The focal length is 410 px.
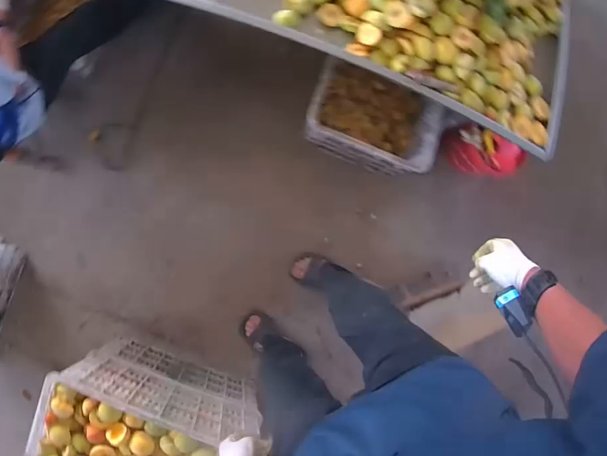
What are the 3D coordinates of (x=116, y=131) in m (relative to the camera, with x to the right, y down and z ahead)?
(-0.592, -0.302, 1.174)

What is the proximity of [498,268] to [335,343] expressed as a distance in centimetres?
78.8

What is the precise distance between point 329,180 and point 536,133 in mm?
639

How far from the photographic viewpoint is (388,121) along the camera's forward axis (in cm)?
118.8

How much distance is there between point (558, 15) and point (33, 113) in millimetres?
1462

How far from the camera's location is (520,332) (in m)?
0.488

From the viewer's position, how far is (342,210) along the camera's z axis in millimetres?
1274

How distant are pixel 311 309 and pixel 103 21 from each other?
1.093m

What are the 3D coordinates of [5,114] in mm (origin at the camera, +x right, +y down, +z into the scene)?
(-738, -269, 792)

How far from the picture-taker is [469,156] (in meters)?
1.160

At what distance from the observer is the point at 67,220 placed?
1.123 m

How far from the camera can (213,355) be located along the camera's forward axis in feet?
4.118

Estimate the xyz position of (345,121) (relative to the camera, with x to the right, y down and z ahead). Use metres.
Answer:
(0.128, -0.308, 1.178)

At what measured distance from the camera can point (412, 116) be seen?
1.239 meters

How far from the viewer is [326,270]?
115.7 cm

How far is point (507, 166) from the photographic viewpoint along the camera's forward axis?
1.085m
